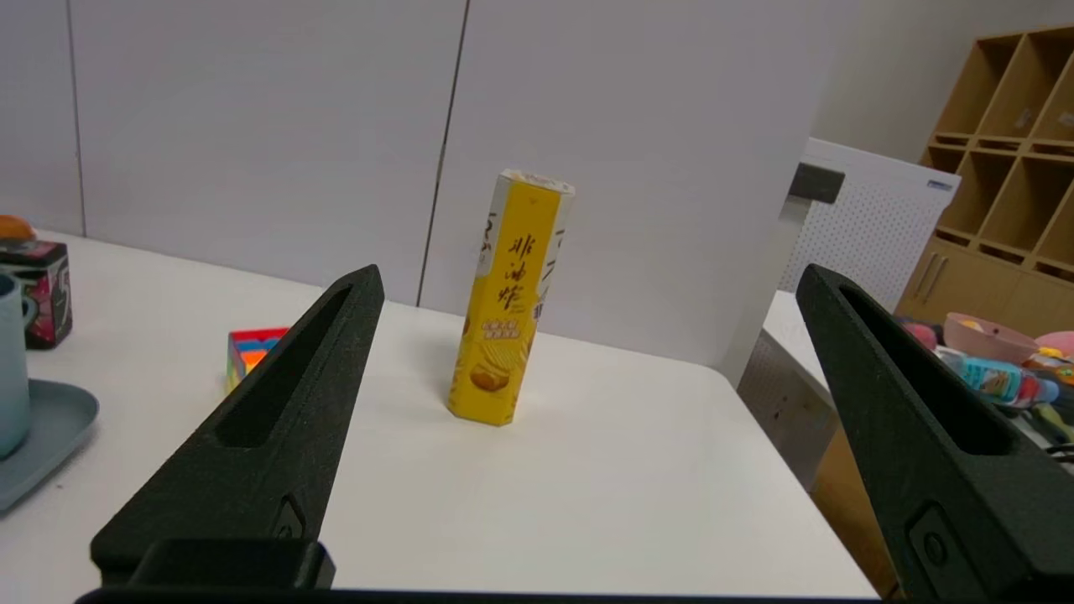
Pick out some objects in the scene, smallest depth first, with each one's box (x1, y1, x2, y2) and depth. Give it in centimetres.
1. blue-gray mug: [0, 273, 32, 459]; 31.7 cm
2. gray plate: [0, 379, 99, 512]; 35.8 cm
3. colorful puzzle cube: [227, 328, 288, 392]; 39.9 cm
4. yellow snack box: [448, 169, 575, 425]; 41.7 cm
5. white pegboard: [779, 139, 961, 310]; 164.5 cm
6. wooden shelf: [978, 238, 1028, 265]; 252.5 cm
7. wooden shelf: [978, 33, 1074, 137]; 252.9 cm
8. wooden shelf: [981, 158, 1074, 255]; 253.1 cm
9. wooden shelf: [975, 136, 1025, 157]; 259.8 cm
10. wooden shelf: [936, 35, 1021, 134]; 269.5 cm
11. wooden shelf: [937, 150, 1015, 234]; 272.4 cm
12. wooden shelf: [931, 132, 972, 150]; 280.6 cm
13. wooden shelf: [920, 145, 966, 174]; 281.9 cm

